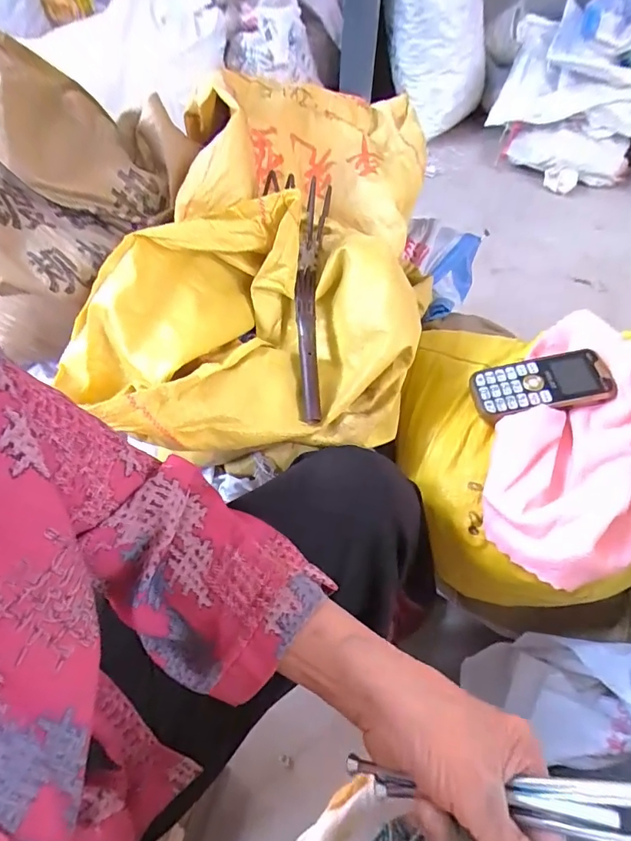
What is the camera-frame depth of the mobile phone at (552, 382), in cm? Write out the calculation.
Edges: (471, 397), (610, 372)
Actual span across the line of sight ≈ 14.1 cm
Span in pixels = √((610 - 471)² + (397 - 372)²) = 141 px
Focal length ≈ 450 px
Depth = focal length × actual span / span in pixels = 450 × 14.1 / 141 = 45.0 cm
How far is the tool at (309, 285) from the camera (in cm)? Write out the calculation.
Edges: (315, 179), (305, 421)
Actual span across the line of sight ≈ 25.4 cm
Span in pixels = √((315 - 305)² + (421 - 179)²) = 242 px
Depth = focal length × actual span / span in pixels = 450 × 25.4 / 242 = 47.2 cm
